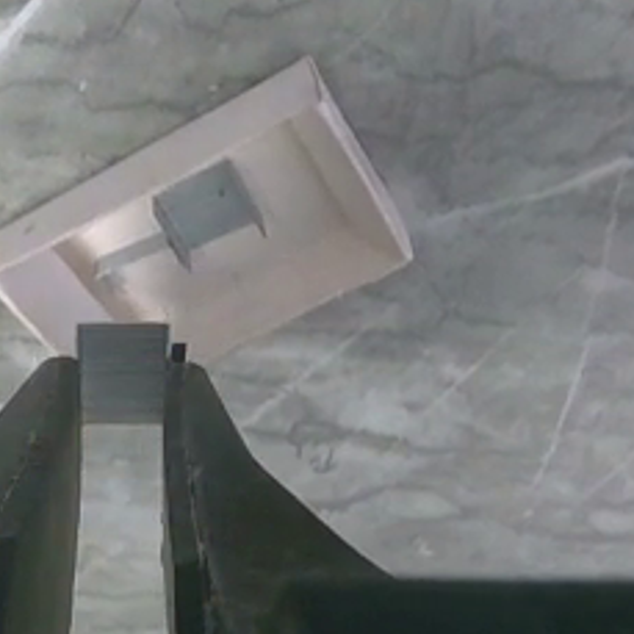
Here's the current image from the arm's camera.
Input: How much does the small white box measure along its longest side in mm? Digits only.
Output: 54
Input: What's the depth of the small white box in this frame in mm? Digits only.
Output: 167
